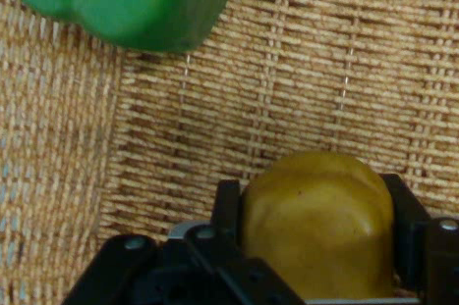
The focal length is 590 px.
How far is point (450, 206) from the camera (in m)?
0.20
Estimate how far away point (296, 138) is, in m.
0.21
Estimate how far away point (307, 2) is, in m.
0.21
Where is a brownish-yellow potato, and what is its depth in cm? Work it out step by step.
Pixel: (318, 212)
Endpoints: (243, 226), (391, 226)
Size in pixels = 391 - 243 = 148 px
Physical size ≈ 4.0 cm
Distance from the camera = focal length · physical size / size in pixels = 590 · 4.0 / 148 = 15.9 cm
